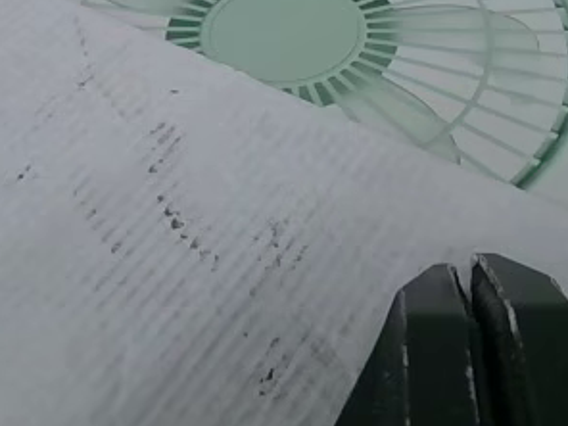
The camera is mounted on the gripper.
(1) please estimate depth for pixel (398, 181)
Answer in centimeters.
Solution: The depth is 11.2 cm.
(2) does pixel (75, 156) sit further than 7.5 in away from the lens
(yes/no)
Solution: No.
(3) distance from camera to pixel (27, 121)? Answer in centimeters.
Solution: About 12.5 cm.
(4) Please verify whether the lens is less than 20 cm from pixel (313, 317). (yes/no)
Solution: Yes.
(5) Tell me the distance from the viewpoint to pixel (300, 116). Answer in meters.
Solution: Roughly 0.122 m from the viewpoint.
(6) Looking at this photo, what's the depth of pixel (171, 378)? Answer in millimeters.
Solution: I'd estimate 96 mm.
